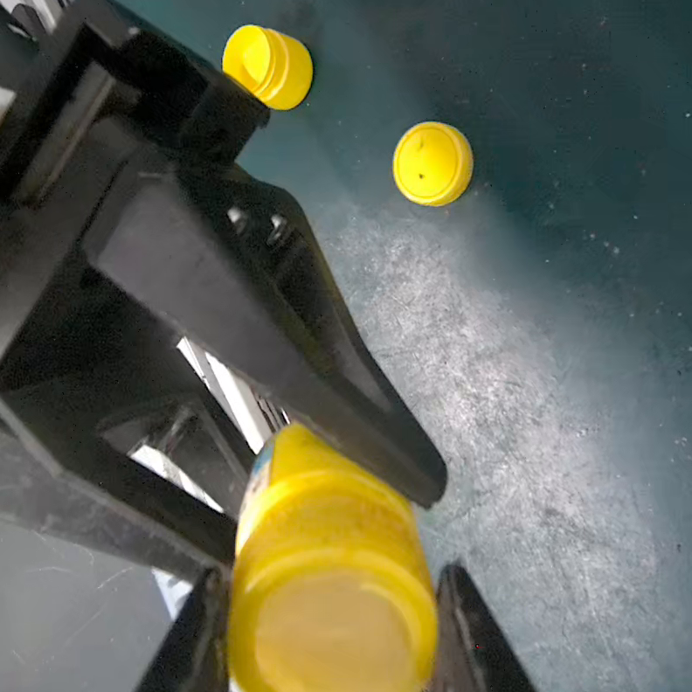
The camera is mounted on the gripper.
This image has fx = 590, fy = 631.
<question>How wide must the gripper open to fit around the yellow lid at pixel [435, 154]? Use a full sentence.</question>
<answer>The yellow lid at pixel [435, 154] is approximately 3.3 cm in width.</answer>
<question>how far is the yellow lid at pixel [435, 154] from the yellow jar at pixel [330, 609] in real life
Use a full sentence.</question>
<answer>The distance from the yellow jar at pixel [330, 609] to the yellow lid at pixel [435, 154] is 19.9 cm.</answer>
<question>what is distance of the yellow lid at pixel [435, 154] to the camera
Use a full sentence.</question>
<answer>Looking through the camera, the yellow lid at pixel [435, 154] is about 25.0 cm away.</answer>
